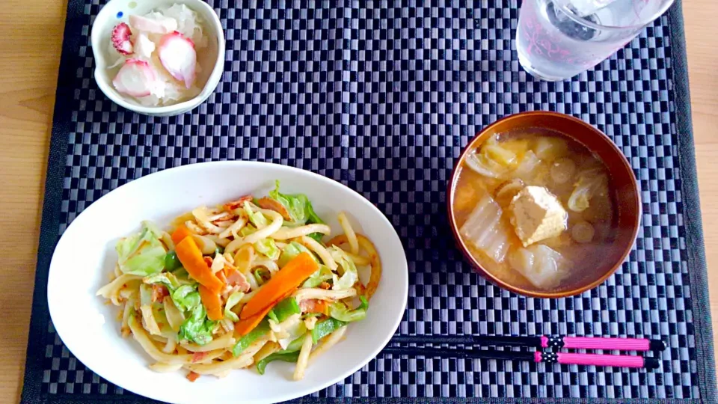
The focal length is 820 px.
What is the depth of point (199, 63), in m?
0.548
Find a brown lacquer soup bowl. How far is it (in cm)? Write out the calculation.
Location: (541, 209)
Edge pixels: (456, 162), (631, 246)
Size in the image = sqrt((631 - 456)**2 + (246 - 162)**2) = 194 px
Real size ~ 11.9 cm
Distance = focal length * real size / size in the image = 820 * 11.9 / 194 = 50.3 cm
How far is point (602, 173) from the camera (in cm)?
50.8
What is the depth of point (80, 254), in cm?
50.3
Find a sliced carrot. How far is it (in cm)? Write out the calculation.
Location: (280, 284)
Edge pixels: (240, 318), (312, 259)
Size in the image = sqrt((312 - 240)**2 + (318 - 259)**2) = 93 px
Real size ~ 5.6 cm
Distance = focal length * real size / size in the image = 820 * 5.6 / 93 = 49.4 cm
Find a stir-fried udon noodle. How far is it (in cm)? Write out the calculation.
Location: (243, 286)
Edge pixels: (99, 295), (380, 270)
Size in the image = sqrt((380 - 99)**2 + (295 - 270)**2) = 282 px
Real size ~ 17.3 cm
Distance = focal length * real size / size in the image = 820 * 17.3 / 282 = 50.3 cm
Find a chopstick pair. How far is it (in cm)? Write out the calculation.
Location: (538, 353)
Edge pixels: (387, 346), (663, 349)
Size in the image = sqrt((663 - 387)**2 + (349 - 346)**2) = 276 px
Real size ~ 17.8 cm
Distance = focal length * real size / size in the image = 820 * 17.8 / 276 = 52.9 cm
